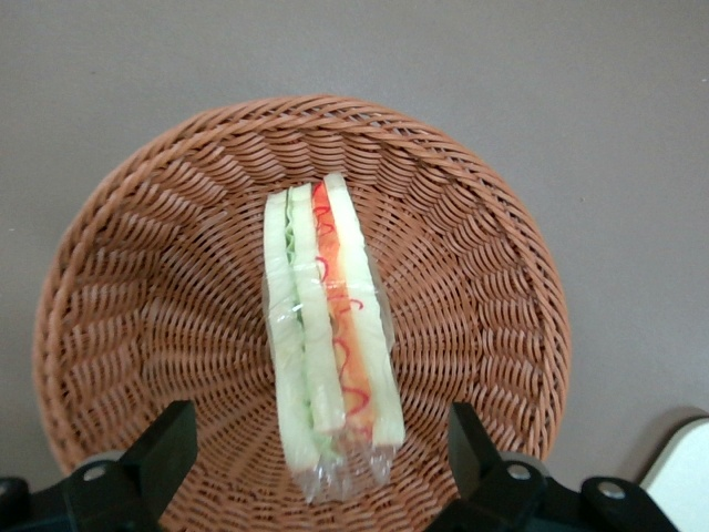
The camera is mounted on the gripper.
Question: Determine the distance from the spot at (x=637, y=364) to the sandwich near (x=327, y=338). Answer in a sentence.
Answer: In the real scene, the spot at (x=637, y=364) and the sandwich near (x=327, y=338) are separated by 0.253 m, point to point.

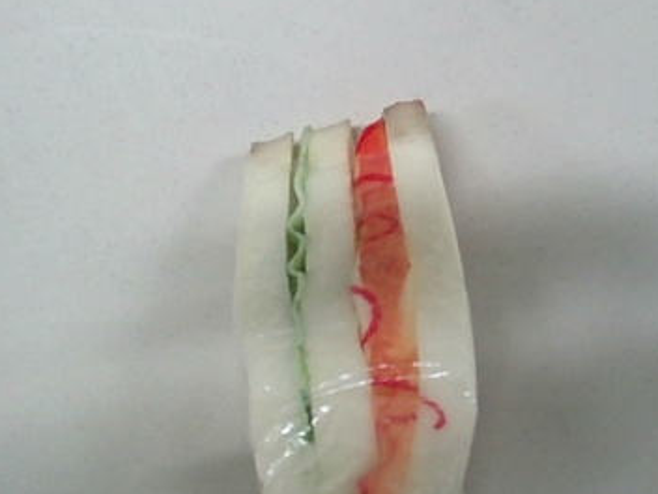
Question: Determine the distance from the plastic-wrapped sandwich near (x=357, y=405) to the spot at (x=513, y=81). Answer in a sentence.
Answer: In the real scene, the plastic-wrapped sandwich near (x=357, y=405) and the spot at (x=513, y=81) are separated by 0.114 m, point to point.

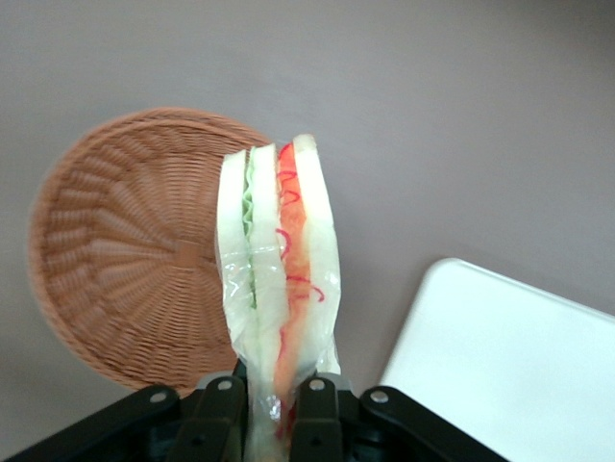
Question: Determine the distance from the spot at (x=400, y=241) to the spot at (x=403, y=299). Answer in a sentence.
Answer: In the real scene, the spot at (x=400, y=241) and the spot at (x=403, y=299) are separated by 0.071 m, point to point.

